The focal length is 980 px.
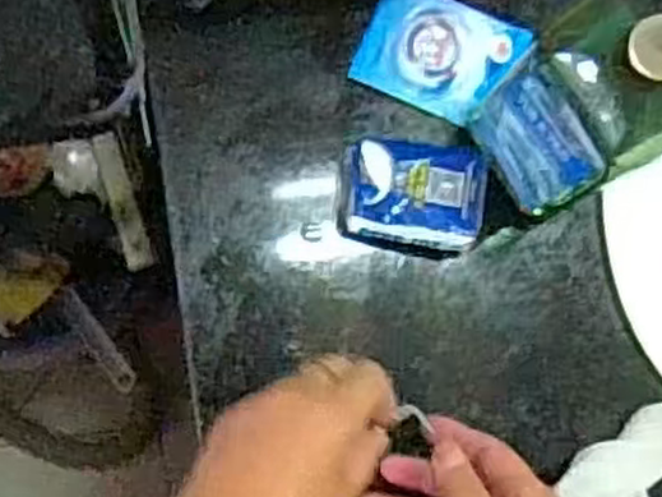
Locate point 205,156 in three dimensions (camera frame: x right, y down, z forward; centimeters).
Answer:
(-7.5, -5.4, 59.0)

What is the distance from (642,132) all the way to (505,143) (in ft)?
0.296

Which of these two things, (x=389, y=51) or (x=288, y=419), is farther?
(x=389, y=51)

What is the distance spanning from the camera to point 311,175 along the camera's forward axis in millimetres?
597

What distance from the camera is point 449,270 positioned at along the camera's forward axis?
0.595 meters

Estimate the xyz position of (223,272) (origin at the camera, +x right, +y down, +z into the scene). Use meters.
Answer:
(-0.064, 0.015, 0.582)

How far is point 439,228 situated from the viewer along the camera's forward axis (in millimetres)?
569

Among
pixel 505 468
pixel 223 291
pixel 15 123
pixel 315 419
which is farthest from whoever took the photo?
pixel 15 123

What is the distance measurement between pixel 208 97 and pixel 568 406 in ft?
0.930

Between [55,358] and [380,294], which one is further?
[55,358]

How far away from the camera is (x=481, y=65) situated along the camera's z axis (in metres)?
0.611

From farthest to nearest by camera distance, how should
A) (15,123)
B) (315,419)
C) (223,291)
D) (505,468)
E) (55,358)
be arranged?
(55,358), (15,123), (223,291), (505,468), (315,419)

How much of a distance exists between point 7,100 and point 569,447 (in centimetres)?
58.2

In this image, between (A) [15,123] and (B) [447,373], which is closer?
(B) [447,373]

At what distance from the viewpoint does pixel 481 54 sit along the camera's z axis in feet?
2.007

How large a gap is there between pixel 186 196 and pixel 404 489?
0.699ft

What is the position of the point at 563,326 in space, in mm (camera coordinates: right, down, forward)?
(139, 48, 600)

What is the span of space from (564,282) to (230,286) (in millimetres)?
202

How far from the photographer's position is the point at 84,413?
1250mm

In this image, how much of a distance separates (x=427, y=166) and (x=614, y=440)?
195mm

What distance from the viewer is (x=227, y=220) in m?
0.586

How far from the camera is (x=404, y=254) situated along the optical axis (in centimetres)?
58.9

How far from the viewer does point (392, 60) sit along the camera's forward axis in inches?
23.75
